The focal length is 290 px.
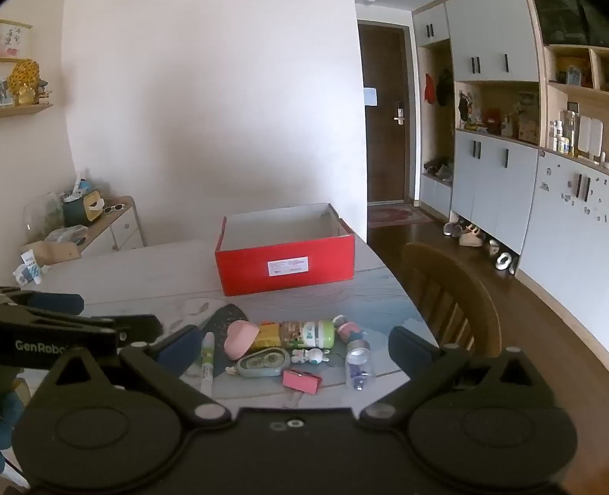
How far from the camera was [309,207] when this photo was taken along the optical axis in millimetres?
743

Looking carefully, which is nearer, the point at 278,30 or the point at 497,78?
the point at 278,30

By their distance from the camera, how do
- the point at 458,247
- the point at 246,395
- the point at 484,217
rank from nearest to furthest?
the point at 246,395 → the point at 484,217 → the point at 458,247

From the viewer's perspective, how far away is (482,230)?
218.4cm

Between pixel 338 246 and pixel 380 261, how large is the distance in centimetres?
16.0

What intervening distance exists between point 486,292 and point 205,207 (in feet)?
4.389

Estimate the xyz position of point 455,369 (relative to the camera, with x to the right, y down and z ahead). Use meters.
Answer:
(0.045, 0.035, 0.071)

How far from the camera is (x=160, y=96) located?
3.783 feet

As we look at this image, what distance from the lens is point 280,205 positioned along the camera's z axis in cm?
151.3

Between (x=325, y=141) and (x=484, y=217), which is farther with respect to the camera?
(x=484, y=217)

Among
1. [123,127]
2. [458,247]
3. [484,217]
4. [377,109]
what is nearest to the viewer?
[123,127]

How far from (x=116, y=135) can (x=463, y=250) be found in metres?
2.585

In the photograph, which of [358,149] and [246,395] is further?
[358,149]

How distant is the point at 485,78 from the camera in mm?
1607

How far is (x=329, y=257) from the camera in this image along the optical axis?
576mm

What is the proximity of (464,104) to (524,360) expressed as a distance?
9.092 ft

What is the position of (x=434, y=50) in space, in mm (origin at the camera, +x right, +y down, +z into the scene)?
(1384, -2105, 2313)

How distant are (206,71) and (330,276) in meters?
1.180

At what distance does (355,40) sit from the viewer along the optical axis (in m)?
1.174

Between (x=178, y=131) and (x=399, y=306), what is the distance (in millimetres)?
1283

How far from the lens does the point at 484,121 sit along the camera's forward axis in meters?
2.049

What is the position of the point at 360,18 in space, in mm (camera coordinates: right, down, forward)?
(576, -2315, 2192)

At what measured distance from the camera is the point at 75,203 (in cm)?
98.7
